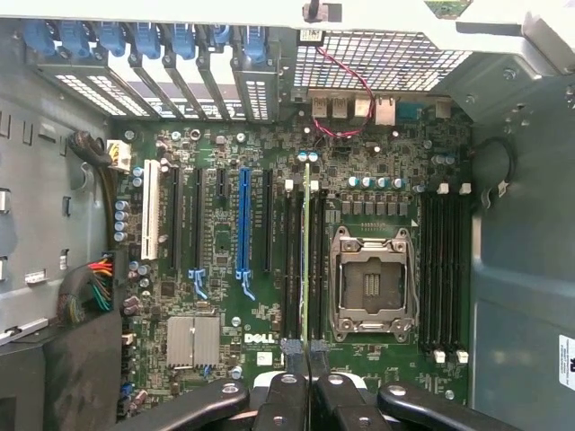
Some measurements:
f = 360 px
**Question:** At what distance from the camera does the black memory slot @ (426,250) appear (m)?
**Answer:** 0.320 meters

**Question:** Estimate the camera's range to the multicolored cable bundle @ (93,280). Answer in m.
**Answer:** 0.268 meters

